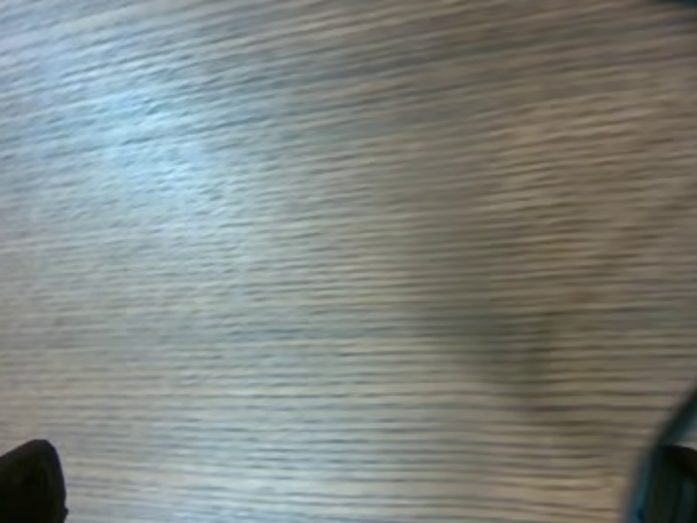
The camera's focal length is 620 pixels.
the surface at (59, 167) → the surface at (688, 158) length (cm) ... 15.6
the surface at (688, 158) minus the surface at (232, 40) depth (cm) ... -2.5
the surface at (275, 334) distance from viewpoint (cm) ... 16.2
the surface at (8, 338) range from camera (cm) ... 19.4
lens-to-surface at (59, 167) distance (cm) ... 17.1
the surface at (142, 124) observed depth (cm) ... 15.8
